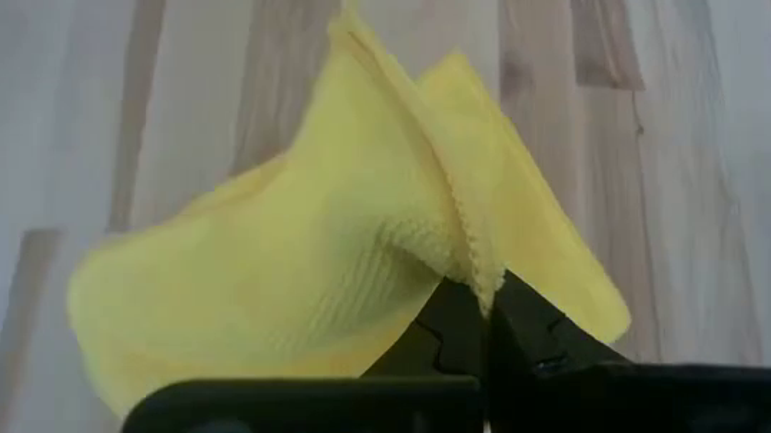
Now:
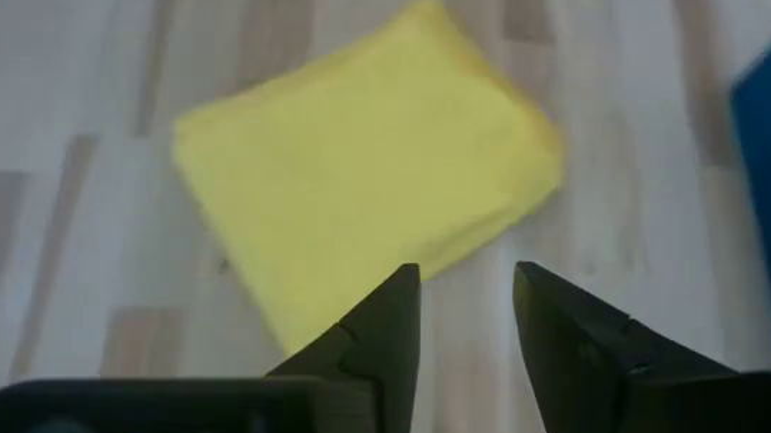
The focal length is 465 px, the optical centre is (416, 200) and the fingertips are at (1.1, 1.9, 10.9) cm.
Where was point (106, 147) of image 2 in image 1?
[71, 245]
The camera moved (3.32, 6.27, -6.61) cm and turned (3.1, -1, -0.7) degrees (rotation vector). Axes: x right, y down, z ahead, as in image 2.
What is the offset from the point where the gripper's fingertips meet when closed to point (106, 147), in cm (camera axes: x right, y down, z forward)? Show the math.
Same point in image 1: (71, 245)
Lens distortion: small
Corrected for the turn = (71, 245) rotated by (-3.1, 1, 0.7) degrees = (81, 266)
Shift in y = 266 - 147 = 119 px
Pixels from centre = 266 - 200 = 66 px
Depth = (focal length × move down - pixels from centre × move ahead) / shift = (465 × 6.27 - 66 × (-6.61)) / 119 = (2915.55 - (-436.26)) / 119 = 3351.81 / 119 = 28.2 cm
Right of the camera ≈ -19.0 cm
Down from the camera ≈ -3.2 cm
From the fingertips = (right, down, depth) - fingertips = (-19.0, -3.2, 28.2) - (1.1, 1.9, 10.9) = (-20.1, -5.1, 17.3) cm
Between the fingers? no
